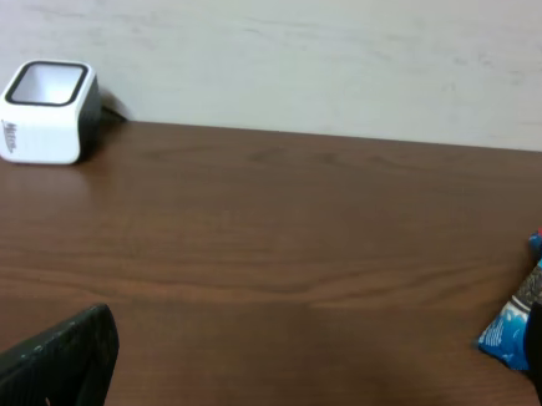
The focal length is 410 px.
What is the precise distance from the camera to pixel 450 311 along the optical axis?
32.5 centimetres

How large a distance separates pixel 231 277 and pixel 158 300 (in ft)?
0.197

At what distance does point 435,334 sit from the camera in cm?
30.4

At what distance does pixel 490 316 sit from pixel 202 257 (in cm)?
25.2

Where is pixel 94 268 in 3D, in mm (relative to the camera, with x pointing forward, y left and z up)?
(353, 145, -54)

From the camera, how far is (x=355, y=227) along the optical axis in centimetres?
41.8

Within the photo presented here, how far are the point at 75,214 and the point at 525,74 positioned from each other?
62.6cm

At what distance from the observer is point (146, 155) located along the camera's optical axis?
52.4cm

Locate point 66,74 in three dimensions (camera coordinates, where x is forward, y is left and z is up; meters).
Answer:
(0.503, 0.241, 0.154)

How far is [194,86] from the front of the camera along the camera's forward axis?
0.577 meters

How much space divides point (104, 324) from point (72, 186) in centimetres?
40.4

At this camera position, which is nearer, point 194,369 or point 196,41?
point 194,369

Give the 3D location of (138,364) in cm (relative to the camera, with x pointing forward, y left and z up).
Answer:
(27.8, 8.6, -10.6)

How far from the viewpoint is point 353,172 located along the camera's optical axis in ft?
1.710

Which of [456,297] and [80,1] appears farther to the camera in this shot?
[80,1]

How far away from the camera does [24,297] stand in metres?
0.323

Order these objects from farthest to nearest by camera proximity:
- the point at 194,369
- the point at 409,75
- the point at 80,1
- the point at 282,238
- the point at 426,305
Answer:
the point at 409,75, the point at 80,1, the point at 282,238, the point at 426,305, the point at 194,369

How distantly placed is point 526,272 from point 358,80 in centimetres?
34.2

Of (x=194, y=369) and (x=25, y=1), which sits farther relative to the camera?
(x=25, y=1)

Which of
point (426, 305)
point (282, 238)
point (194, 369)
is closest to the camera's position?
point (194, 369)

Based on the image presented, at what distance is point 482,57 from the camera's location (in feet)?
1.815

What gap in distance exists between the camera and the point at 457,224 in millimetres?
434

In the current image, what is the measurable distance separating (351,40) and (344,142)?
0.475 feet
